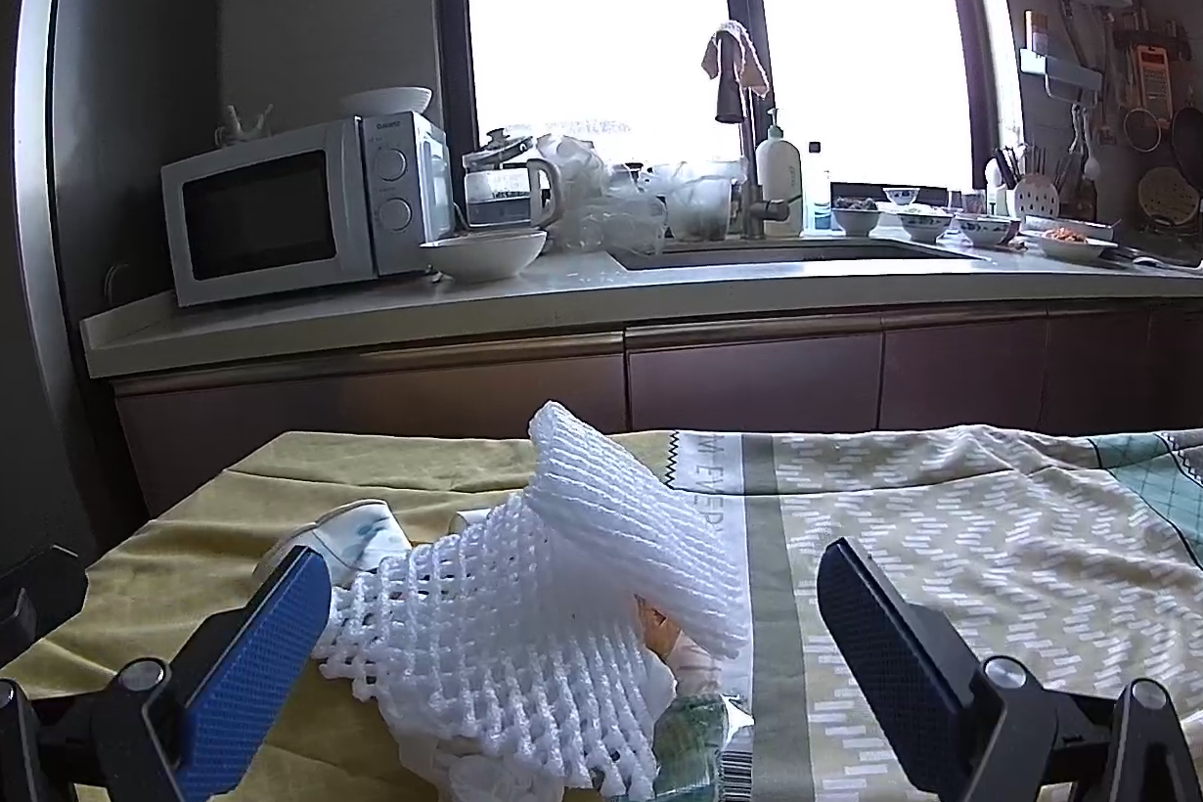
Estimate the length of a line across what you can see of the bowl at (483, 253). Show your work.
Physical span: about 16.4 cm
Edges: (427, 261), (542, 251)
Span in pixels = sqrt((542 - 427)^2 + (261 - 251)^2) = 115 px
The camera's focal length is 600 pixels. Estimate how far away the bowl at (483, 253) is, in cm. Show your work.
Depth = focal length * physical span / span in pixels = 600 * 16.4 / 115 = 85.6 cm
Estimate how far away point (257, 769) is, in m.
0.180
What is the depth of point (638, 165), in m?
1.177
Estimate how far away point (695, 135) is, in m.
1.276
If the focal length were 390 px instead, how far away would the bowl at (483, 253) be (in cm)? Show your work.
Depth = focal length * physical span / span in pixels = 390 * 16.4 / 115 = 55.6 cm
